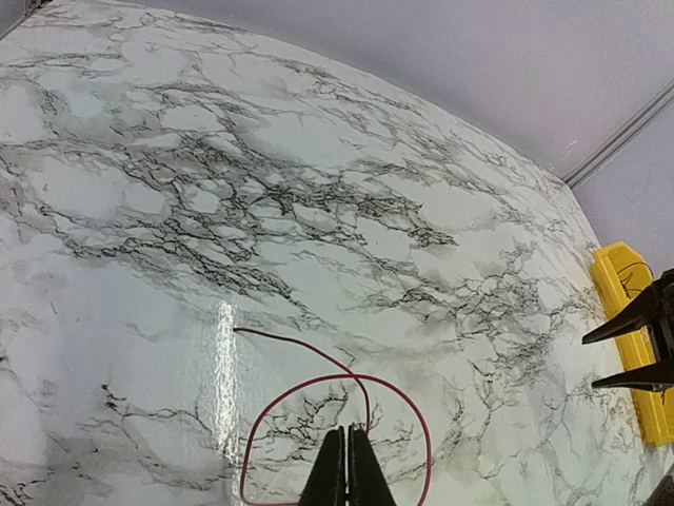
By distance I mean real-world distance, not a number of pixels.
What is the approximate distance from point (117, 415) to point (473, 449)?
246 millimetres

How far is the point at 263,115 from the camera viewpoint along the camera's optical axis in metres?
0.33

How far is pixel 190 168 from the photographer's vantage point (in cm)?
25.5

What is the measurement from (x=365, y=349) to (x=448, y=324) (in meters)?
0.09

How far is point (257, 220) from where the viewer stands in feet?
0.85

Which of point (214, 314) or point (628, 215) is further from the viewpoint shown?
point (628, 215)

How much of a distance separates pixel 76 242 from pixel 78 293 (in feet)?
0.12

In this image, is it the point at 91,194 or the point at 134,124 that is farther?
the point at 134,124

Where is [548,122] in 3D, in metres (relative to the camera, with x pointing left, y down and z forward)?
(-0.447, -0.301, 0.652)

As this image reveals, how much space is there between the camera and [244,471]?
0.542 ft

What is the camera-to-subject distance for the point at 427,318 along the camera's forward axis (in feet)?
0.95

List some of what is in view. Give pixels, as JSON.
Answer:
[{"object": "yellow bin", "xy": [616, 306]}, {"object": "thin red cable", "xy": [315, 381]}]

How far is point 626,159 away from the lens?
2.219 ft

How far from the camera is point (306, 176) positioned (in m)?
0.31

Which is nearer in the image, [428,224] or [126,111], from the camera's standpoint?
[126,111]

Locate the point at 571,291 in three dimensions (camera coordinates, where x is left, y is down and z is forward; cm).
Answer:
(-34.4, 4.7, 46.2)

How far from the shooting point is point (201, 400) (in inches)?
6.94

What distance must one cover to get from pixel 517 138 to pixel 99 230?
773 mm
